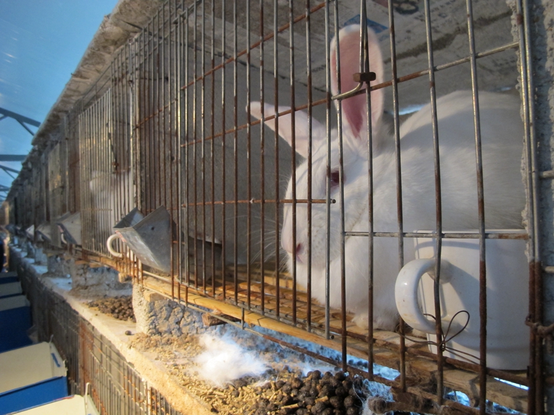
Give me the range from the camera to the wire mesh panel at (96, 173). approx. 105.8 centimeters
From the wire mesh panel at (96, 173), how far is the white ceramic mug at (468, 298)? approx. 96.2 centimeters
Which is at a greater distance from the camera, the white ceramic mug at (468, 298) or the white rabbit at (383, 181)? the white rabbit
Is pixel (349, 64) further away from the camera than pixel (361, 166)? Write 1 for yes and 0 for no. 0
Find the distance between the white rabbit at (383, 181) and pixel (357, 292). approx. 10.8 centimeters
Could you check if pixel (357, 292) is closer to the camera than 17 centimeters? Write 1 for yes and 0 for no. 0
